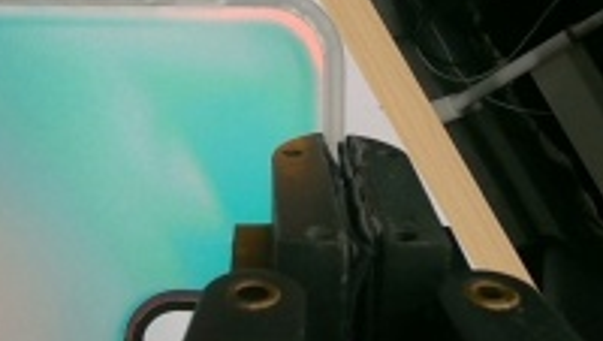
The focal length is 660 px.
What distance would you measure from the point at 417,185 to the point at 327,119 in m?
0.056

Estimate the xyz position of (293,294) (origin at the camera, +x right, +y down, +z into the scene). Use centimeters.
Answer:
(-0.1, 1.4, 7.3)

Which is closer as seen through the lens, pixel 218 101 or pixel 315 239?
pixel 315 239

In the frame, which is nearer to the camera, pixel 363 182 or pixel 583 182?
pixel 363 182

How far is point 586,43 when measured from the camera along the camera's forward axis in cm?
156.1

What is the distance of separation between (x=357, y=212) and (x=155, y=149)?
8.0 centimetres

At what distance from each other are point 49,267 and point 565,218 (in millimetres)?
1982

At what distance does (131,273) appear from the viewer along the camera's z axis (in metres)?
0.163

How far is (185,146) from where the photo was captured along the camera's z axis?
0.506ft

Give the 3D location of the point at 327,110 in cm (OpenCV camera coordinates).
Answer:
(0.6, -1.4, 14.6)

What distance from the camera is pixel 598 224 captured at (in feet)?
6.728

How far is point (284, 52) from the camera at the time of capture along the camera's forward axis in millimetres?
145

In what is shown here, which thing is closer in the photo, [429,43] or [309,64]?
[309,64]

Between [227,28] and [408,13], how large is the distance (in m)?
1.814

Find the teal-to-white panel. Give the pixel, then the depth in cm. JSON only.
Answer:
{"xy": [34, 164], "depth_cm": 15.6}

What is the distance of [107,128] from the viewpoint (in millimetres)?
153

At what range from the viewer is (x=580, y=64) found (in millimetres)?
1569

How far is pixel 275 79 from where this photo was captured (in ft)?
0.482
